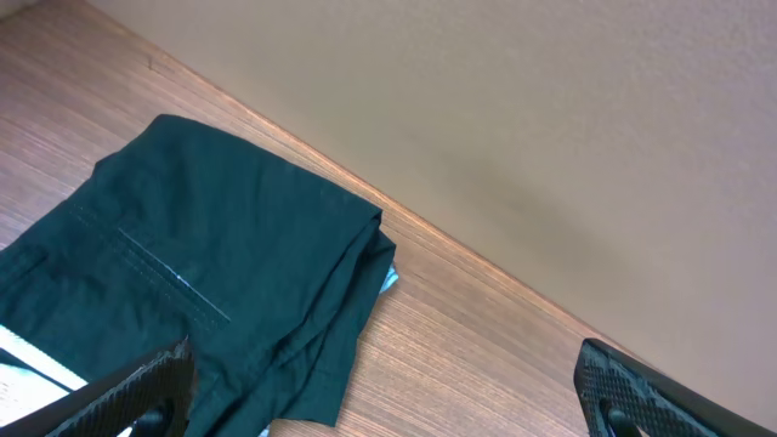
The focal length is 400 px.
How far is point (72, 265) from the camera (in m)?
0.305
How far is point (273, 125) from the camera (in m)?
0.500
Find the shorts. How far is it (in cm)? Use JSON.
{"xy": [208, 267], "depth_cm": 35.7}
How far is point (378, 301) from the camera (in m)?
0.448
